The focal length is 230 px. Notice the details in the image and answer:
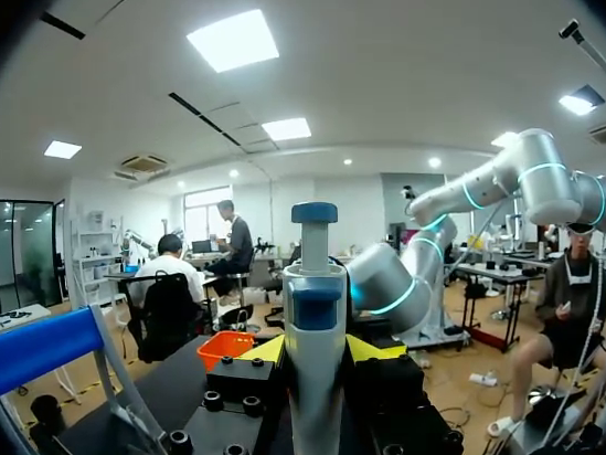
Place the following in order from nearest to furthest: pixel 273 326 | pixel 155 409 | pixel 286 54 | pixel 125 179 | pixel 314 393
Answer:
pixel 314 393
pixel 155 409
pixel 286 54
pixel 273 326
pixel 125 179

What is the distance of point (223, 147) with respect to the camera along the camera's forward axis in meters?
3.540

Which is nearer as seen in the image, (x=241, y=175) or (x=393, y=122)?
(x=393, y=122)

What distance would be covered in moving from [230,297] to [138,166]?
9.979 feet

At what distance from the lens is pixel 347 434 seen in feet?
0.966

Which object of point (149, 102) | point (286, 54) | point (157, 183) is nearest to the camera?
point (286, 54)

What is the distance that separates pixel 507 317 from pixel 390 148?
10.448 feet

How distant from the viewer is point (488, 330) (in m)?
1.822

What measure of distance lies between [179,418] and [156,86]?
248.4 cm

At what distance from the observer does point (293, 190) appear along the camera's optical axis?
541.9 cm

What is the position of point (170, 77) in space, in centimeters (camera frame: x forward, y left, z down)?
(157.6, 122.0, -140.8)

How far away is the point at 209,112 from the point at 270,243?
353.9cm

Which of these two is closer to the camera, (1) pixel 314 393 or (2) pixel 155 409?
(1) pixel 314 393

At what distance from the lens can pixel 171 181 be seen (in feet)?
15.143

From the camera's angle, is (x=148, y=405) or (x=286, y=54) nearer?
(x=148, y=405)

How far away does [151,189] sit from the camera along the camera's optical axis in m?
4.894

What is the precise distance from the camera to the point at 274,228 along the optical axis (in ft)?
17.866

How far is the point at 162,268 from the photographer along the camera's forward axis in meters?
1.258

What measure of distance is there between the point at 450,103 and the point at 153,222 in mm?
6431

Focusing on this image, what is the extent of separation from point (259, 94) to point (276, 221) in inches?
137.69

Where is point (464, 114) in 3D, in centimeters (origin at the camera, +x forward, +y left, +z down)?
(230.0, -208.6, -157.2)

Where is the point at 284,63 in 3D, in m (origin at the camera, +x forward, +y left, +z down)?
(1.717, 0.182, -1.473)

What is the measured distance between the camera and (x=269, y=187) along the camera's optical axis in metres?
5.570
